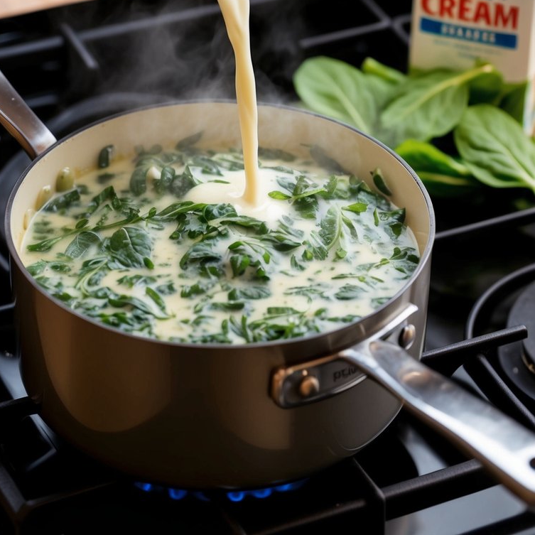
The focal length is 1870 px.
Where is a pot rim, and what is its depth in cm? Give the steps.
Pixel: (205, 347)
Edges: (5, 222), (419, 274)
Apparent size = √((419 − 5)² + (274 − 222)²) = 417 px
Real size ≈ 18.9 cm
Distance from the camera = focal length × real size ÷ apparent size = 1870 × 18.9 ÷ 417 = 84.8 cm
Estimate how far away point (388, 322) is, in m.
0.859
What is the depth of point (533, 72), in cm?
116.5
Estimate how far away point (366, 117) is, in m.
1.173
